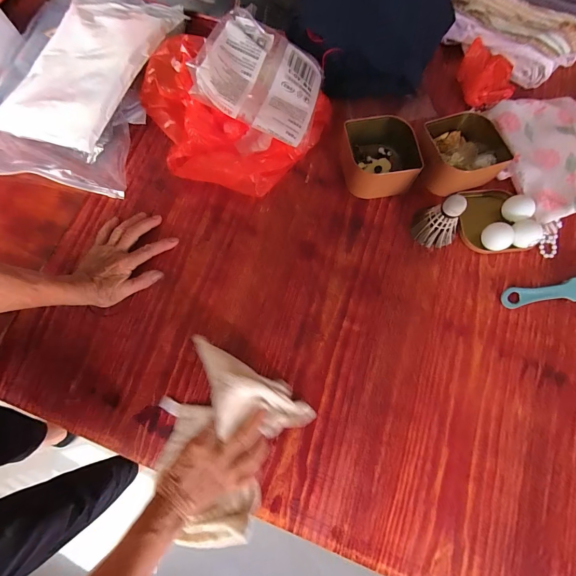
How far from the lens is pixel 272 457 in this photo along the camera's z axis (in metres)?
0.395

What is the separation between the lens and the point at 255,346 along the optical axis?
1.405ft

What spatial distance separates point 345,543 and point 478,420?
0.226m

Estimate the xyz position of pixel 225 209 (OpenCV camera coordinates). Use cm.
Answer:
(-9.9, -12.4, 48.2)

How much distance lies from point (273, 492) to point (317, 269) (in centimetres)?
30.2

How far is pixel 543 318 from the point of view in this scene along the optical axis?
42.8cm

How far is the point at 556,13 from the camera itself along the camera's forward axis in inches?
18.13

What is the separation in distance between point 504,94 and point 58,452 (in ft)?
4.327

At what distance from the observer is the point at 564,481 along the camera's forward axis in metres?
0.378

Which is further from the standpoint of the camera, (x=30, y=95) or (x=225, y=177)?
(x=30, y=95)

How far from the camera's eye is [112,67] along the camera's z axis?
0.479 metres

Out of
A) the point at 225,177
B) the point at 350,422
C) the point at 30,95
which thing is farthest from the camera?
the point at 30,95

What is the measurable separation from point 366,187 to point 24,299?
0.463m

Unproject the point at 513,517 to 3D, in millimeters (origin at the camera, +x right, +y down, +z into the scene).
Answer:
(277, 282, 375)

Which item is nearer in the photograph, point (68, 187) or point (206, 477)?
point (206, 477)

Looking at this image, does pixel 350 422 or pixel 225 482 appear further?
pixel 350 422

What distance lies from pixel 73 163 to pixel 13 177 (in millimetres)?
117

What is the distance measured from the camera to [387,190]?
0.460 metres

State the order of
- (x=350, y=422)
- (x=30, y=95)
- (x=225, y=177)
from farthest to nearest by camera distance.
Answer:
1. (x=30, y=95)
2. (x=225, y=177)
3. (x=350, y=422)

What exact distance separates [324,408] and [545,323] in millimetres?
333

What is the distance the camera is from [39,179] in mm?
510

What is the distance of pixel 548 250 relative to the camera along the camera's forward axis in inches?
17.84

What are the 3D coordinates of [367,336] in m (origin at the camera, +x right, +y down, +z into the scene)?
(0.111, 0.067, 0.428)
